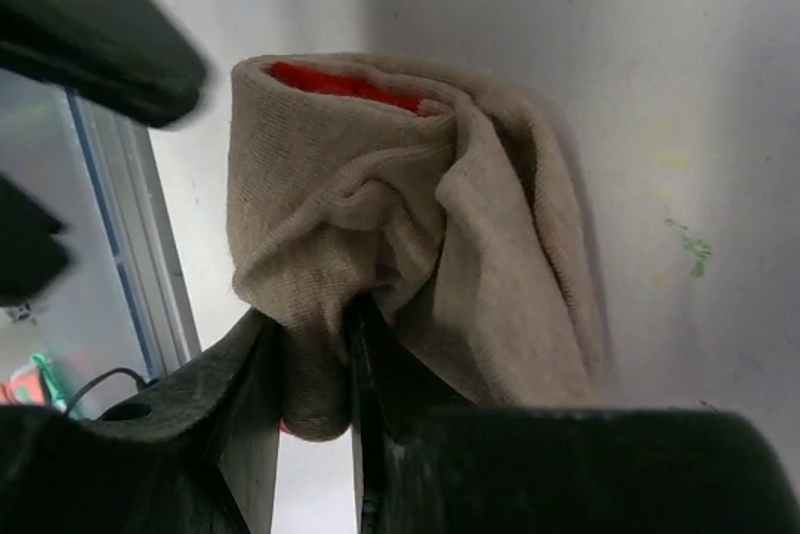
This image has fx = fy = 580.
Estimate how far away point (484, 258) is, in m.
0.10
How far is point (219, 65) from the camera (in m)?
0.18
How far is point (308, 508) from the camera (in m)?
0.26
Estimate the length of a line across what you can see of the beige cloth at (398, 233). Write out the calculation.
Real span ≈ 6.9 cm
Opposite edges: (233, 256), (578, 209)
Span in the image = √((578 - 233)² + (256 - 209)²) = 348 px
